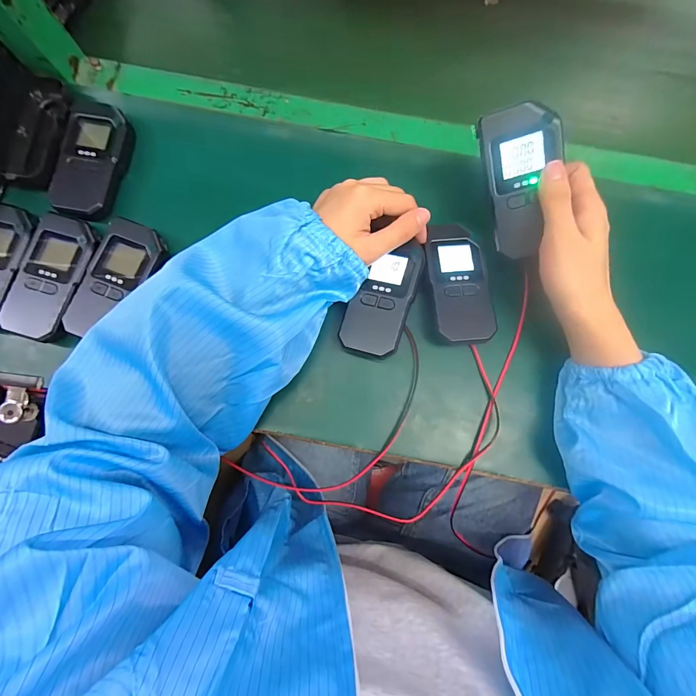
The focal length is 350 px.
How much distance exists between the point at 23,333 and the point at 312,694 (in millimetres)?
354

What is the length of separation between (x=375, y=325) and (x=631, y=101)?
1.488ft

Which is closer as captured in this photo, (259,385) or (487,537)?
(259,385)

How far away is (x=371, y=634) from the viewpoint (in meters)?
0.27

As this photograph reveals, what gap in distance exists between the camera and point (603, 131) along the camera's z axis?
0.45 metres

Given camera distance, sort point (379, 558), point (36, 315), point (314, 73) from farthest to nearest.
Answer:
point (314, 73)
point (379, 558)
point (36, 315)

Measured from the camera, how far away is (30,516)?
8.08 inches

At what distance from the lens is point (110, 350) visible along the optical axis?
10.73 inches

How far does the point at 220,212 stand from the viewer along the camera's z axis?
0.38m

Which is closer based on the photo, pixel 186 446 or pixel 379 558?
pixel 186 446

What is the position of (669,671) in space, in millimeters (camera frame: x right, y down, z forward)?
(196, 197, 213)

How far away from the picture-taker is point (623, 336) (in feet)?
0.91

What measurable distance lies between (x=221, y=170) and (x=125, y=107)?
0.12 meters

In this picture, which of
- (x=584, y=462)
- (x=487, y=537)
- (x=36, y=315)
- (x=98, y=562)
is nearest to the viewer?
(x=98, y=562)

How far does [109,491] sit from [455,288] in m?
0.30

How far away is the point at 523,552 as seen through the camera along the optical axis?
17.73 inches

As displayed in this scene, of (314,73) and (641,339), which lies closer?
(641,339)

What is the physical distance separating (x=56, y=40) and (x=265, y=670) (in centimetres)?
55.2

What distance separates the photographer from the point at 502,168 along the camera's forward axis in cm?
28.6

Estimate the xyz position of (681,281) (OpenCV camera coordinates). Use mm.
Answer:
(343, -68, 360)

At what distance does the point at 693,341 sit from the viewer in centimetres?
35.8

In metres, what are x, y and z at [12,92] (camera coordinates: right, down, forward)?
(-0.326, -0.248, 0.340)

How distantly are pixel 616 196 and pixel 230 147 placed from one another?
402 mm
